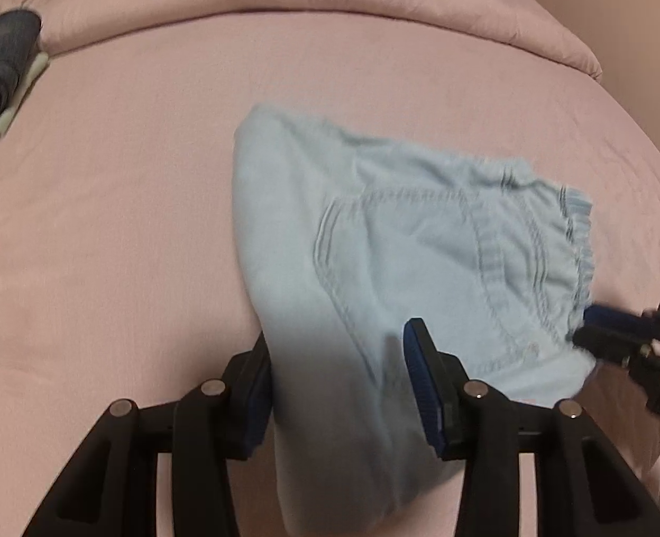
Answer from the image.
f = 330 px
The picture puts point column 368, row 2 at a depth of 11 in.
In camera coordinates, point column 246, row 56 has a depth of 8 in.
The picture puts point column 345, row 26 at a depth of 10 in.
